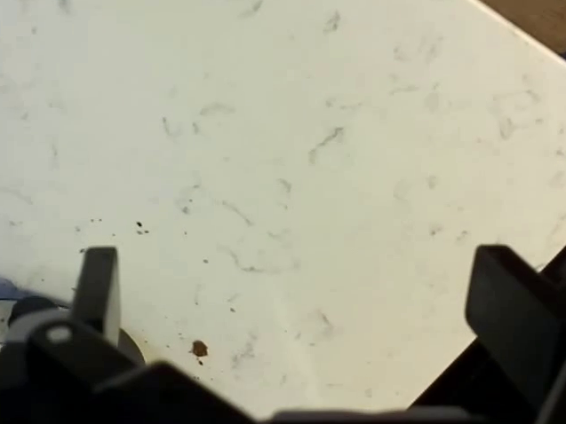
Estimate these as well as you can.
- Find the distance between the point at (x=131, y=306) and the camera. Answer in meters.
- I'd estimate 0.410 m.
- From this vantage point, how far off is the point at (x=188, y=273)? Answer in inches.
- 16.0 in.
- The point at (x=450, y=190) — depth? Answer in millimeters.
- It's about 418 mm away.
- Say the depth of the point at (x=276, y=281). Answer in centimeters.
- About 42.4 cm from the camera.
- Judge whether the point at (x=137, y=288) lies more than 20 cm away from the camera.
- yep
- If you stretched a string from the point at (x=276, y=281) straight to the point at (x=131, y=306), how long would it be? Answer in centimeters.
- roughly 9.5 cm
